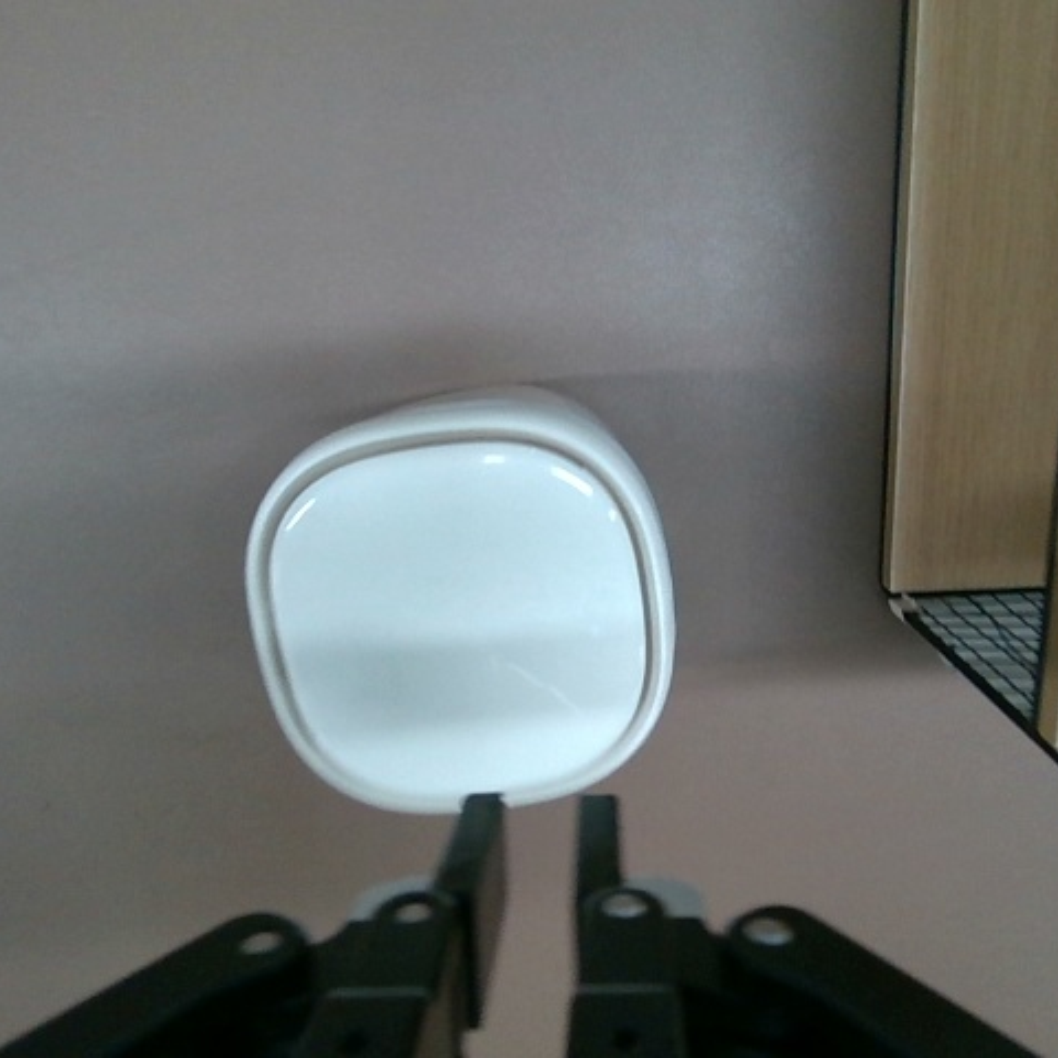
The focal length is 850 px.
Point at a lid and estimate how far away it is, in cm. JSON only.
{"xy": [457, 574], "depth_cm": 26.2}
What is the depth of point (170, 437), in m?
0.386
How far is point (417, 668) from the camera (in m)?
0.269
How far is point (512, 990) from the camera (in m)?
0.468
